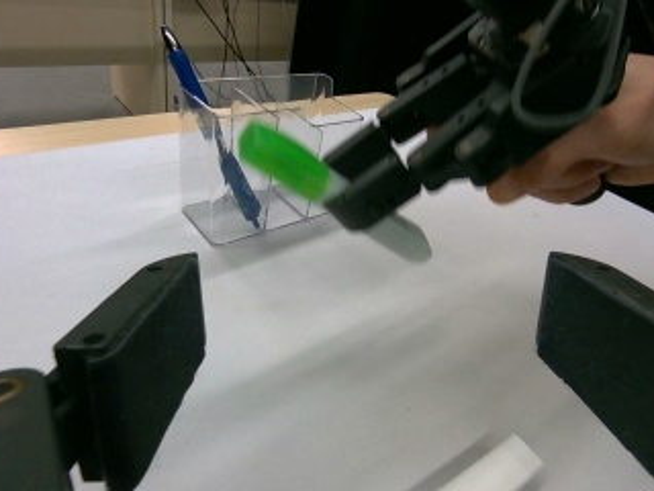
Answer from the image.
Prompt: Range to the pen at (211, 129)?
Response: 28.4 centimetres.

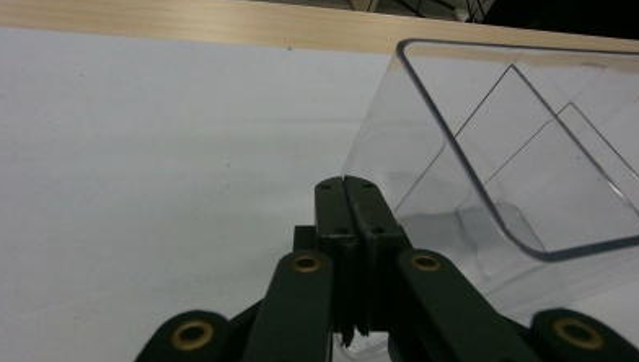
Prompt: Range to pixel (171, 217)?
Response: 15.9 centimetres.

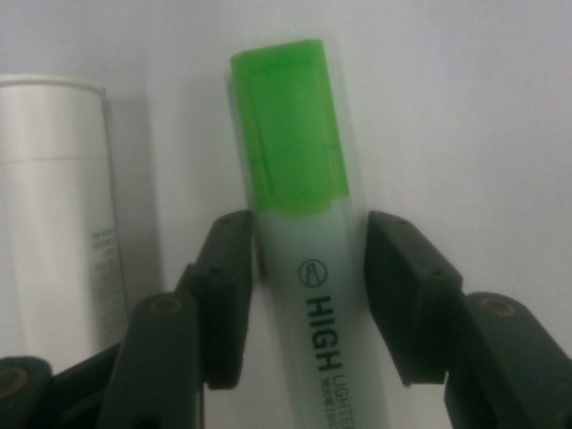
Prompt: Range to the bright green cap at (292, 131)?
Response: 9.6 centimetres.

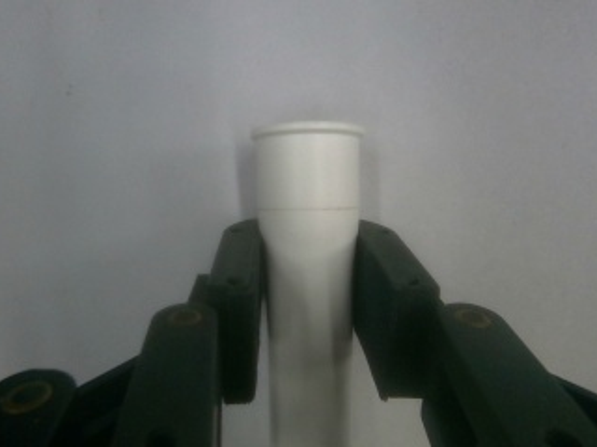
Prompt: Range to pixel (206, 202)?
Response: 11.1 centimetres.

